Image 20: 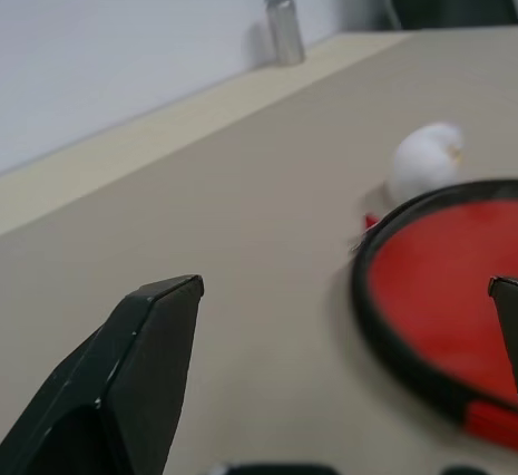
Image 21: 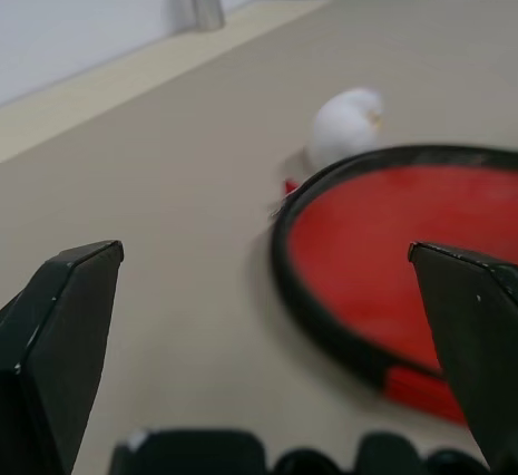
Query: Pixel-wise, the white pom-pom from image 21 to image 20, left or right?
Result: right
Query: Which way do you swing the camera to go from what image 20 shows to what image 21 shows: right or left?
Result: right
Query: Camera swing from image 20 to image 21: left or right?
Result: right
